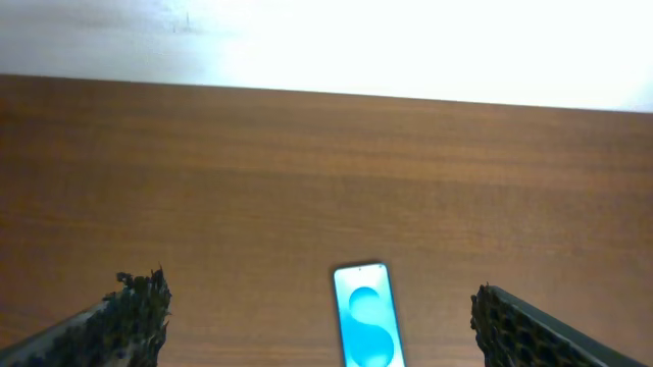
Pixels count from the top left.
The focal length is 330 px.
Relative to the gripper, the phone is on the right.
